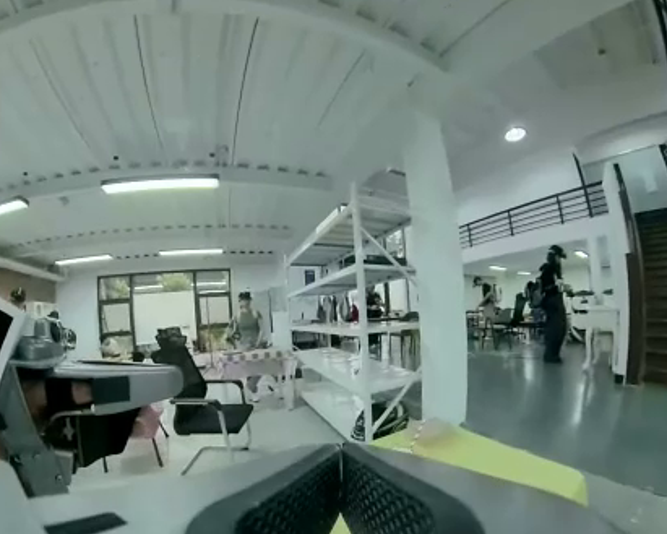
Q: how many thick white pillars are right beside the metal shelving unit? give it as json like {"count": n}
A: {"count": 1}
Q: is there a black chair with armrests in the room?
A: yes, there is
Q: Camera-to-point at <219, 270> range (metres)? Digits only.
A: 5.52
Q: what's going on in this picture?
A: it's a wide-angle view of a bright, white workshop-like space with a few people, chairs, tables, a white shelving unit and a staircase off to the right, with dark gripper parts at the bottom.
